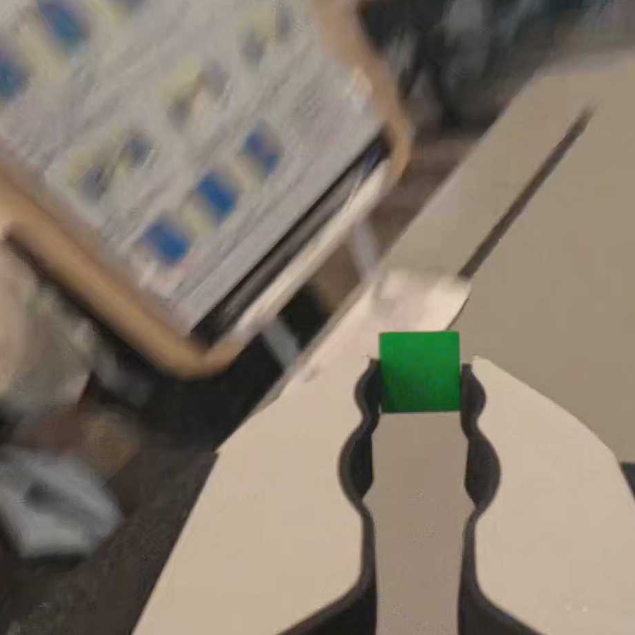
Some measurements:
Now find how far point x=186, y=504 is from point x=42, y=31.
Options: 13 cm | 7 cm | 24 cm | 46 cm
46 cm
Report the depth value at point x=467, y=58.
Options: 345 cm | 170 cm
345 cm
Tell me the distance from the camera to point x=390, y=599.
Options: 26 cm | 17 cm | 40 cm
40 cm
Depth to point x=518, y=20, please.
Options: 346 cm | 612 cm
346 cm
